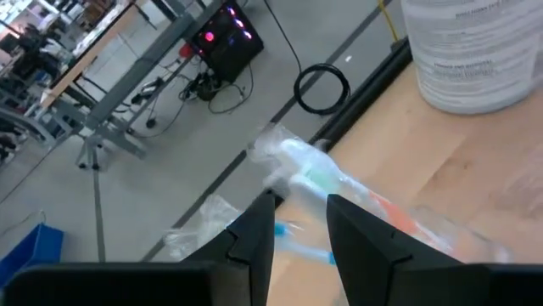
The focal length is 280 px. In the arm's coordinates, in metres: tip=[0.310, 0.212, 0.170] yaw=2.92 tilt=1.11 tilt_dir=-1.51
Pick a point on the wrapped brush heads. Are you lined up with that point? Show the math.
Wrapped brush heads: pixel (296, 166)
Where the gripper would land if it went straight down: (388, 296)
Error right in the image ~ -0.001 m
Error up in the image ~ 0.022 m
Image right, in the arm's axes = (cos(yaw), sin(yaw)) = (cos(2.92), sin(2.92)) = (-0.976, 0.220)
Image up, in the arm's axes = (-sin(yaw), cos(yaw)) = (-0.220, -0.976)
Move = error right * image right + error up * image up = -0.001 * (-0.976, 0.220) + 0.022 * (-0.220, -0.976) = (-0.004, -0.022) m
Goal = tip + move = (0.310, 0.212) + (-0.004, -0.022) = (0.306, 0.190) m
Distance to move = sqrt((-0.004)**2 + (-0.022)**2) = 0.022 m
Lined up (within 0.02 m)? 0.022 >= 0.02, so no
